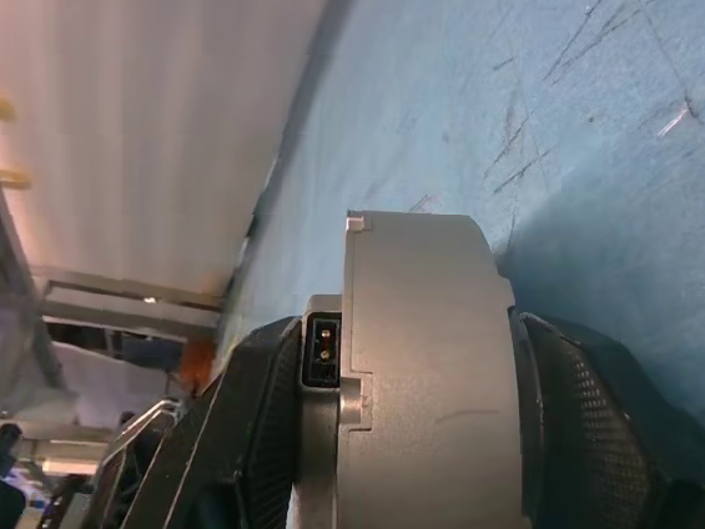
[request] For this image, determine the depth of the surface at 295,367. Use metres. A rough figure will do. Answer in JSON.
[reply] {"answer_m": 0.09}
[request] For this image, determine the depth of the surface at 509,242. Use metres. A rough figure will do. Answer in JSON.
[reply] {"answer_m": 0.14}
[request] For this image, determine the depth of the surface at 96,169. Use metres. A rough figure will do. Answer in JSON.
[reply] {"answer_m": 0.84}
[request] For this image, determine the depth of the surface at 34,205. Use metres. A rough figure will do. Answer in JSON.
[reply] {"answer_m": 0.89}
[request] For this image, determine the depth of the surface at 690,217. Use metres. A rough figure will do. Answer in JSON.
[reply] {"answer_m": 0.09}
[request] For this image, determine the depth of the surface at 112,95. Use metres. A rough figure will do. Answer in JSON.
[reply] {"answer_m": 0.73}
